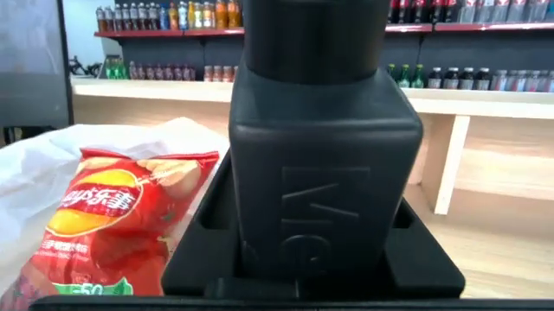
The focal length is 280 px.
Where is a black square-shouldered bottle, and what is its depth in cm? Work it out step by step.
Location: (325, 129)
Opposite edges: (230, 139), (421, 139)
Span in pixels = 421 - 230 = 191 px
Actual span ~ 3.4 cm
Depth = focal length * actual span / span in pixels = 280 * 3.4 / 191 = 5.0 cm
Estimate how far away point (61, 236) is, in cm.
22.2
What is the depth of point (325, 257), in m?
0.07
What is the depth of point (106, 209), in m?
0.24
